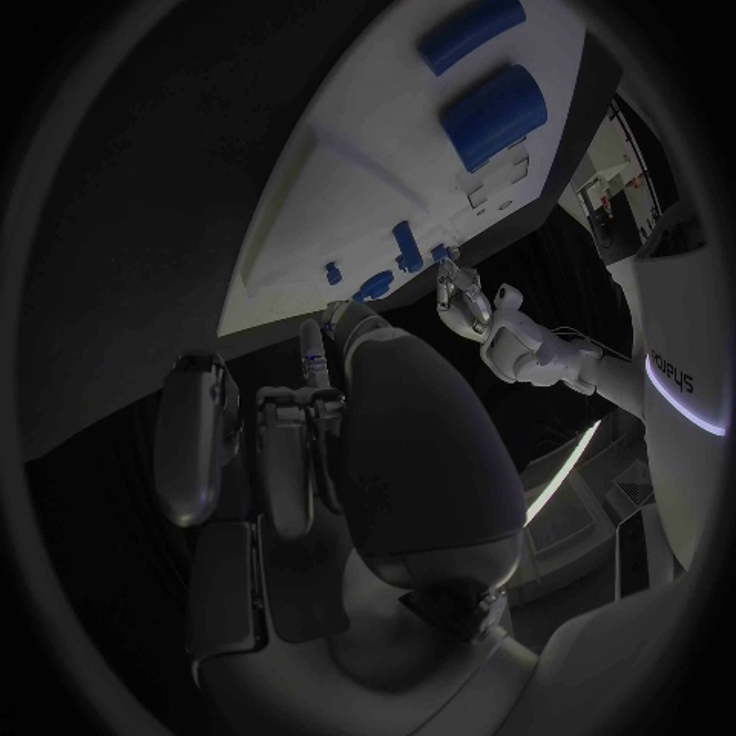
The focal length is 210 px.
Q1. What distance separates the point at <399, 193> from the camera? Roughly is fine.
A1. About 13 cm.

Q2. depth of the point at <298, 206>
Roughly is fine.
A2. Somewhere near 10 cm.

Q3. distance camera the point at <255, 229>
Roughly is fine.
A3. Close to 12 cm.

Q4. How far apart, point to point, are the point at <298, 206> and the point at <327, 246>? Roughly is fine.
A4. Best guess: 5 cm.

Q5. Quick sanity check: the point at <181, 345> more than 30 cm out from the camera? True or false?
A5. false

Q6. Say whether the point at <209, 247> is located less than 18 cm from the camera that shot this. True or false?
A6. true

